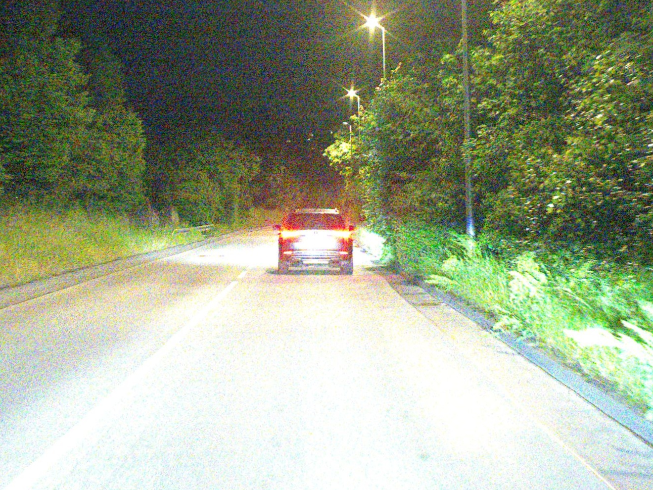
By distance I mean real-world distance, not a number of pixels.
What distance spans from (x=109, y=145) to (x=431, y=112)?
50.6 ft

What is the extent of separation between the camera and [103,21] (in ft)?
183

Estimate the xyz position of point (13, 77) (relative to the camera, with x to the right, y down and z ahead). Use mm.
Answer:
(-6274, -3327, 33883)

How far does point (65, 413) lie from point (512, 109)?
1830 centimetres

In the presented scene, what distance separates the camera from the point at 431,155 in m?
38.2

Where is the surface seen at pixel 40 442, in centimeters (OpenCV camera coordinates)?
(-188, 129, 1116)

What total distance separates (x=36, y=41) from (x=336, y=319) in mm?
18290

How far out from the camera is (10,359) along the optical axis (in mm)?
17353

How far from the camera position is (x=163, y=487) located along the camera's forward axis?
9.38 meters

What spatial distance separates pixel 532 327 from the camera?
18.5m

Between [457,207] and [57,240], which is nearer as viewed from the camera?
[457,207]

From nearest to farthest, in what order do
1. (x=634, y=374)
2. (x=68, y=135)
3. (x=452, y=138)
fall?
(x=634, y=374) < (x=452, y=138) < (x=68, y=135)

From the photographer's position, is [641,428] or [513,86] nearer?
[641,428]

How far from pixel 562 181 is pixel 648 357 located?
401 inches

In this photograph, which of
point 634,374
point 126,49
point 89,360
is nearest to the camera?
point 634,374

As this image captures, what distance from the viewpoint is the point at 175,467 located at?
1006 cm

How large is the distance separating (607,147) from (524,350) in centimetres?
341

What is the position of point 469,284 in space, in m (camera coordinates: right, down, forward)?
(2.22, 0.62, 26.34)

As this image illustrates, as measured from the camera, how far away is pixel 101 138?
49457mm

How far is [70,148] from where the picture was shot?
40.1m

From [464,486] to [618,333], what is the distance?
464cm

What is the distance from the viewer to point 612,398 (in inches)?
509

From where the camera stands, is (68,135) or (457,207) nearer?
(457,207)
